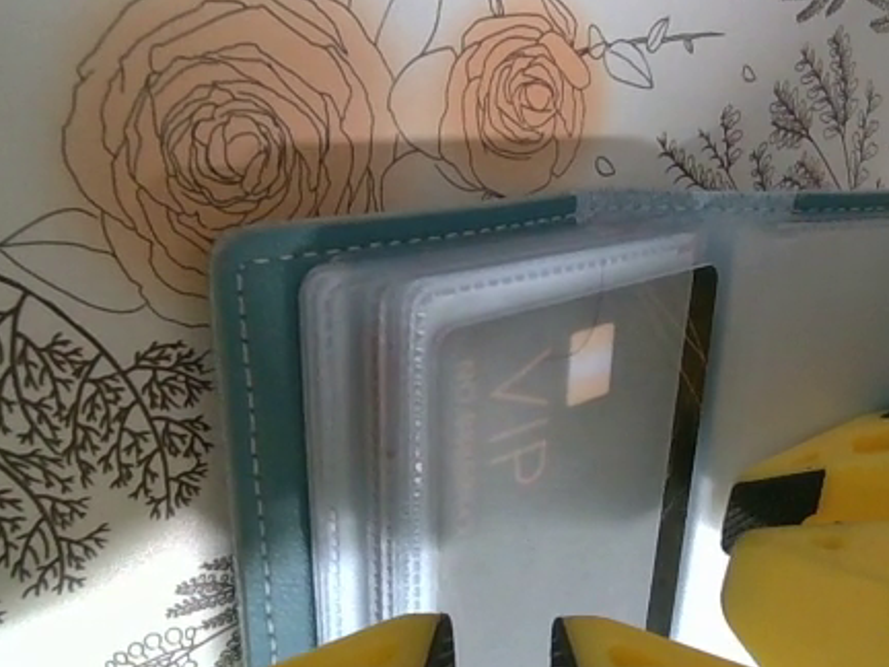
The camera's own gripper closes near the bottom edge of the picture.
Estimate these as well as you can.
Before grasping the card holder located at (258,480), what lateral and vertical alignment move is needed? Left 3.1 centimeters and up 1.4 centimeters
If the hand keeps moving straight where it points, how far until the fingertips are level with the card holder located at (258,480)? 1.4 centimeters
